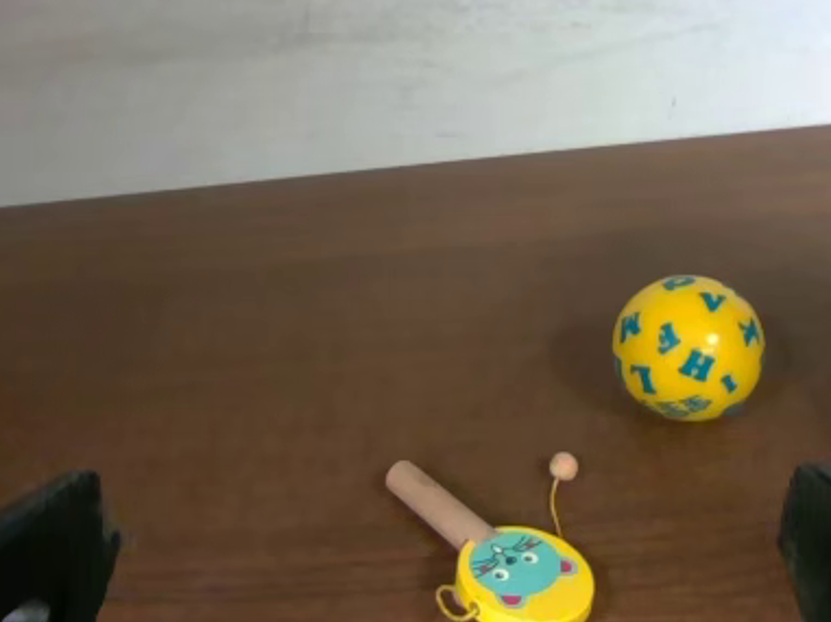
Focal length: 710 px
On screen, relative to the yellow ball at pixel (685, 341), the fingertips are lower.
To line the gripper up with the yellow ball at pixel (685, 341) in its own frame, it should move 3.9 inches to the right and 3.7 inches down.
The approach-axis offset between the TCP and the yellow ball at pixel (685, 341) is 7.1 inches.
